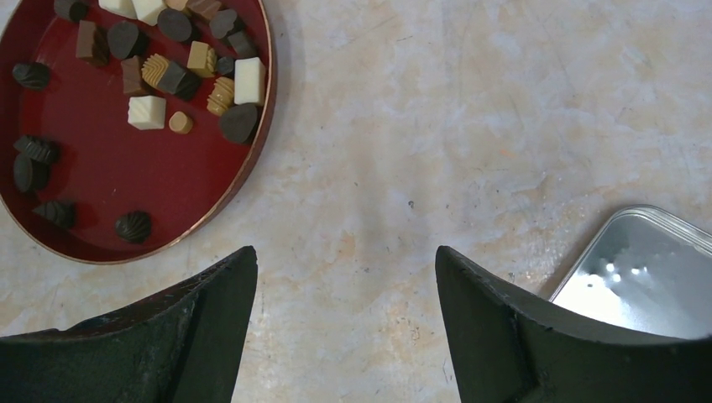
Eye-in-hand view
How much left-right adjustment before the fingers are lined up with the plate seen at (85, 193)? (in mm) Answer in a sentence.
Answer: It comes to 250 mm to the left.
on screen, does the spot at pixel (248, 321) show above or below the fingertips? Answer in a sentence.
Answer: The spot at pixel (248, 321) appears below the fingertips in the image.
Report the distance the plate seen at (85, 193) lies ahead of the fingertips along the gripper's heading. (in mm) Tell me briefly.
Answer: Around 145 mm forward.
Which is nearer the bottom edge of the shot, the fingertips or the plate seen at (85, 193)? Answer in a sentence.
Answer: The fingertips are closer to the bottom edge than the plate seen at (85, 193).
